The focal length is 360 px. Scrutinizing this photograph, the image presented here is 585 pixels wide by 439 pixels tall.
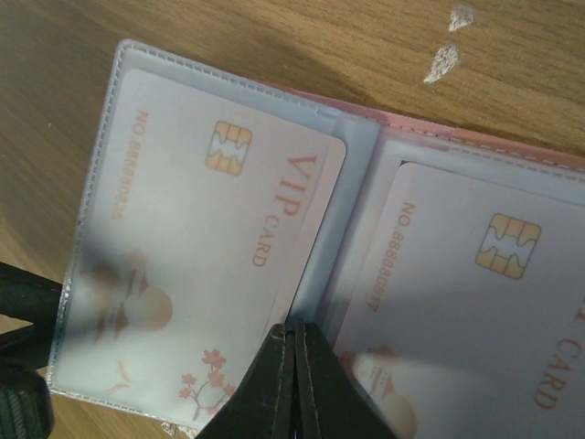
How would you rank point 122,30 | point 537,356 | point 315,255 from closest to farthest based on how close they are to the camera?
point 537,356, point 315,255, point 122,30

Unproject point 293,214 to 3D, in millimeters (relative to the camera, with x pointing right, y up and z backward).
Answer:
(0, 2, -88)

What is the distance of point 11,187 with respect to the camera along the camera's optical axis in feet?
0.547

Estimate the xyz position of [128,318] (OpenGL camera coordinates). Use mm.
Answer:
(-43, -25, -92)

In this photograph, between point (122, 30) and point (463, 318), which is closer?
point (463, 318)

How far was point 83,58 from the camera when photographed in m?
0.144

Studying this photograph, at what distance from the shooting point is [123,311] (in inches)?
3.62

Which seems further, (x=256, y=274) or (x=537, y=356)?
(x=256, y=274)

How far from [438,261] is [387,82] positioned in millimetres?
47

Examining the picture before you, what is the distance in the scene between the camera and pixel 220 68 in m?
0.113

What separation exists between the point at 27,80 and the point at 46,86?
0.015 m

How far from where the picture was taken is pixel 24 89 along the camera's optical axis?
0.163 meters

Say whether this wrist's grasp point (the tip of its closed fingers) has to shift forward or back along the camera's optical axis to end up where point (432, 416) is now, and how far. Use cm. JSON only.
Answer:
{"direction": "back", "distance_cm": 1.9}

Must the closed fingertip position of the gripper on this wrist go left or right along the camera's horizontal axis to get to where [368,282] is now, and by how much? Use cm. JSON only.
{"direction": "right", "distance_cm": 1.7}

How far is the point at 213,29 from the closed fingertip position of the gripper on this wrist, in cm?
10.0

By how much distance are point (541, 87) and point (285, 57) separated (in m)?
0.065

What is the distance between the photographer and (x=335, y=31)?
97mm

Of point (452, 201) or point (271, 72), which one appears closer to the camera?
point (452, 201)

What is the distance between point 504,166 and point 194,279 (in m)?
0.075

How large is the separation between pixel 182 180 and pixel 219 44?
0.172ft

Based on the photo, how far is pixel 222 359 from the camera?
0.094 metres

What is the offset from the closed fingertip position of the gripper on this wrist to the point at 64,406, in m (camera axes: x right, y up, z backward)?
(-0.097, -0.045, -0.052)

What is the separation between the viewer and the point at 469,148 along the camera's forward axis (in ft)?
0.250

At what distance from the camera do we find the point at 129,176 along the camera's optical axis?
90 millimetres

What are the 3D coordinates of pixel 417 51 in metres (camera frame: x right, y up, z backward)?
(0.030, 0.042, -0.087)

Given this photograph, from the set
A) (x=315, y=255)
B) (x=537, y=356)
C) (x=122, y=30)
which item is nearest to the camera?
(x=537, y=356)

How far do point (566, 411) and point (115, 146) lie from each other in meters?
0.113
